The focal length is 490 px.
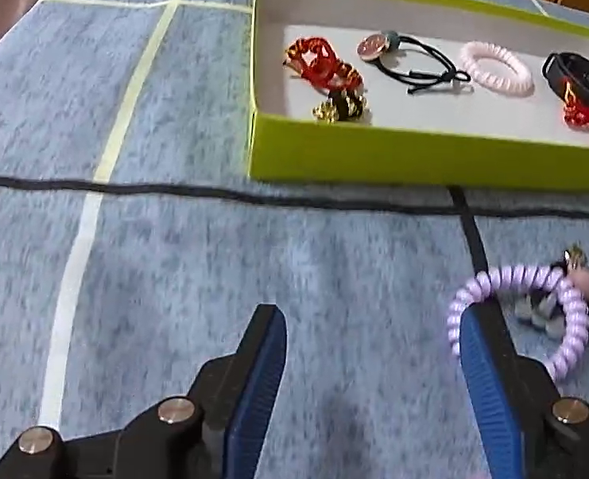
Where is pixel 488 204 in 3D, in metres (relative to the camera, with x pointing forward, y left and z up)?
(0.211, -0.088, 0.015)

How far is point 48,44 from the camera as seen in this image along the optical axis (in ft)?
0.813

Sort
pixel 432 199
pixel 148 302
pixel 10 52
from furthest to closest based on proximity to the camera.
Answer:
pixel 10 52 > pixel 432 199 > pixel 148 302

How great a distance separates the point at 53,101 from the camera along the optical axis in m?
0.218

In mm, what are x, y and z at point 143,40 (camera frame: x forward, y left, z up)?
(259, 91, 112)

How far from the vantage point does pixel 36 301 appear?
0.153 m

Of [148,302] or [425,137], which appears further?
[425,137]

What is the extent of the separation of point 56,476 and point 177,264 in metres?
0.110

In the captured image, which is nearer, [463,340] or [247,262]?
[463,340]

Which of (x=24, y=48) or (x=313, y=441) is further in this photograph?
(x=24, y=48)

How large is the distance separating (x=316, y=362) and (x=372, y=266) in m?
0.045

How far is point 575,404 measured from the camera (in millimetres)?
73

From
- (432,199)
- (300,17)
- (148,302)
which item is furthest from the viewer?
(300,17)

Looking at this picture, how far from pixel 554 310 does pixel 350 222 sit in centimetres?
8.9

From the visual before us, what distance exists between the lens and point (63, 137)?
0.666 ft

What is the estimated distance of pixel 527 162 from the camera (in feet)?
0.663

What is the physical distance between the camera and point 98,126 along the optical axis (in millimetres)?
211

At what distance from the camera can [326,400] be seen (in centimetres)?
15.0

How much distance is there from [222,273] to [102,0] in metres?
0.230

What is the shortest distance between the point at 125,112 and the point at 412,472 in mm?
193

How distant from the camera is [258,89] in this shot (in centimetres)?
24.0

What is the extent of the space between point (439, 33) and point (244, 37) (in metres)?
0.134

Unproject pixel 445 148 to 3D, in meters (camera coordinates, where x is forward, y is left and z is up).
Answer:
(0.192, -0.062, 0.037)
